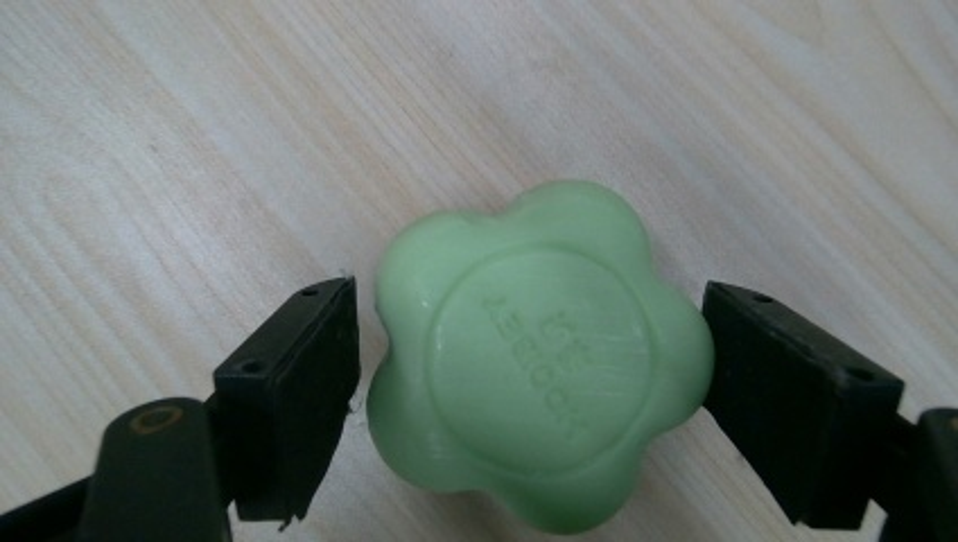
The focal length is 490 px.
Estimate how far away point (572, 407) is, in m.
0.083
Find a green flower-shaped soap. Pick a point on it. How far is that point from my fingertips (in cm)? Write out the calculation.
Where the fingertips would meet: at (517, 299), depth ≈ 11.2 cm
Green flower-shaped soap: at (547, 366), depth ≈ 8.3 cm
Forward = object depth − fingertip depth = 8.3 − 11.2 = -2.9 cm
Right of the fingertips ≈ 0.3 cm
Down from the fingertips ≈ 1.0 cm
Straight-line distance = √(forward² + right² + down²) = √((-2.9)² + 0.3² + 1.0²) = 3.1 cm
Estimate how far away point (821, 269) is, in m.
0.124
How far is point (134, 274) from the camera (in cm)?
11.6
